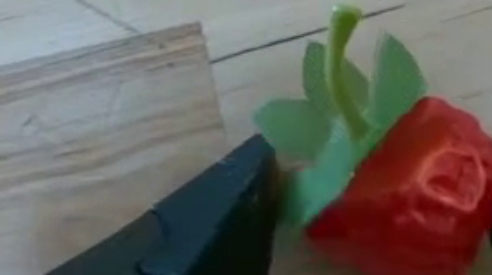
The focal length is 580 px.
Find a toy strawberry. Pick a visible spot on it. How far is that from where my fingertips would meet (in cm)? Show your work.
Where the fingertips would meet: pixel (375, 170), depth ~ 11.0 cm
Toy strawberry: pixel (392, 200), depth ~ 8.5 cm
Ahead = object depth - fingertip depth = 8.5 - 11.0 = -2.5 cm
Right of the fingertips ~ 0.0 cm
Down from the fingertips ~ 0.0 cm
Total distance = sqrt(ahead**2 + right**2 + down**2) = sqrt((-2.5)**2 + 0.0**2 + 0.0**2) = 2.5 cm
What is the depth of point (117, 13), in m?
0.111
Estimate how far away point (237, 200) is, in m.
0.077
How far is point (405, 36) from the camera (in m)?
0.114
